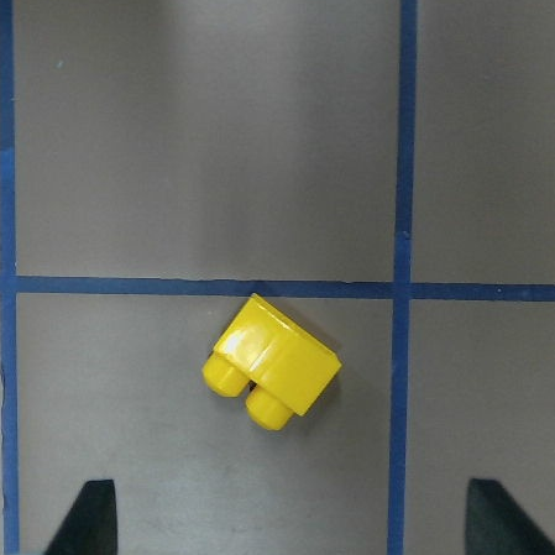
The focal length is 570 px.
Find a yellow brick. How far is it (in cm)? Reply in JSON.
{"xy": [272, 365], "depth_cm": 31.9}
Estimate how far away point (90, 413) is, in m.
0.36
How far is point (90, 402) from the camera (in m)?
0.36
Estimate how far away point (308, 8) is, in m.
0.34
